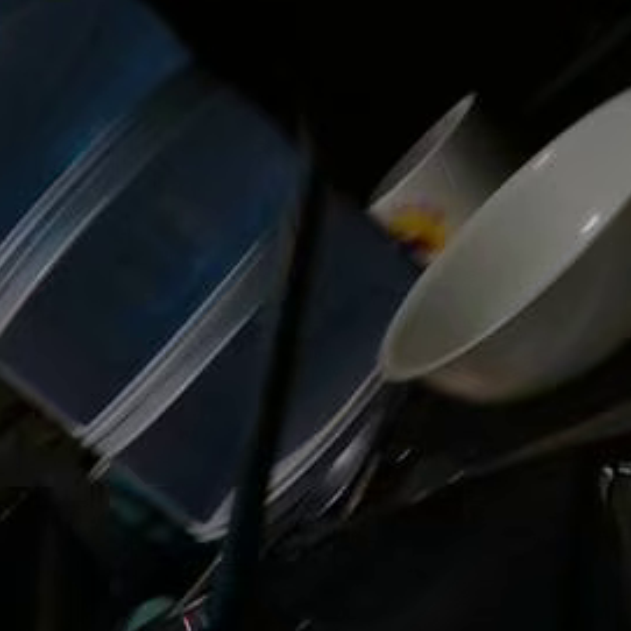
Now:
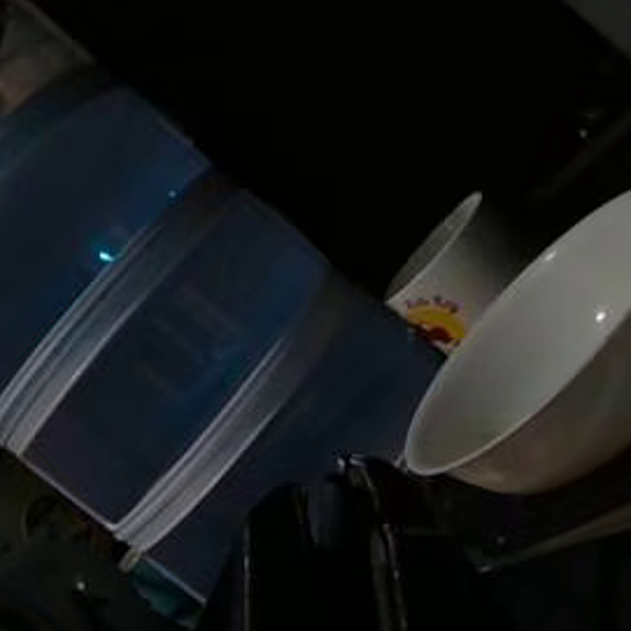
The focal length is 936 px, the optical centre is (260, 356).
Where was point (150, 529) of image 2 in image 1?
[116, 436]
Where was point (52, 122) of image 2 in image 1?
[23, 2]
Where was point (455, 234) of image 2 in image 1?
[444, 136]
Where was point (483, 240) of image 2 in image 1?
[473, 147]
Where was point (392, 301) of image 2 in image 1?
[376, 207]
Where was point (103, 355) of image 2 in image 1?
[72, 252]
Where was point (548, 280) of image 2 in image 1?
[537, 186]
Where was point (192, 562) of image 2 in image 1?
[160, 472]
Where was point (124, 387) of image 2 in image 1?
[94, 288]
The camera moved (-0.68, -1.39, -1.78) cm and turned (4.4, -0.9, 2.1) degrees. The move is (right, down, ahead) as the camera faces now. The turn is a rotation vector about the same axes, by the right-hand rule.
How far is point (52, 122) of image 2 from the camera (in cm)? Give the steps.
Same point in image 1: (23, 2)
Lens distortion: small
With the camera's turn undone = (23, 2) rotated by (-4.4, 0.9, -2.1) degrees = (33, 91)
Parallax in y = 91 − 122 = -31 px
Pixels from centre = 91 − 356 = -265 px
Depth = (focal length × move down − pixels from centre × move ahead) / parallax = (936 × (-1.39) − (-265) × (-1.78)) / (-31) = (-1301.04 − 471.7) / (-31) = -1772.74 / (-31) = 57.2 cm
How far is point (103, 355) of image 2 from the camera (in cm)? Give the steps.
Same point in image 1: (72, 252)
Lens distortion: small
With the camera's turn undone = (72, 252) rotated by (-4.4, 0.9, -2.1) degrees = (86, 331)
Parallax in y = 331 − 355 = -24 px
Pixels from centre = 331 − 356 = -25 px
Depth = (focal length × move down − pixels from centre × move ahead) / parallax = (936 × (-1.39) − (-25) × (-1.78)) / (-24) = (-1301.04 − 44.5) / (-24) = -1345.54 / (-24) = 56.1 cm
